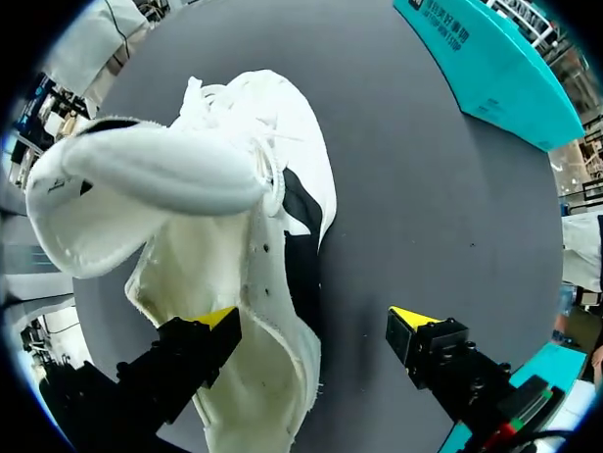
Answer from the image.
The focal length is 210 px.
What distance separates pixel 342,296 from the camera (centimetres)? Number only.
16.6
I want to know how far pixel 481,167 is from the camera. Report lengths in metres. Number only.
0.171
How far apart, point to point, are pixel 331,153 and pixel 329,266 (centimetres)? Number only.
10.1
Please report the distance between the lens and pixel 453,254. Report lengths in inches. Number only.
6.4
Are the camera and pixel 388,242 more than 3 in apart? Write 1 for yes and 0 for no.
1
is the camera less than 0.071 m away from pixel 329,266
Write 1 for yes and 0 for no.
0
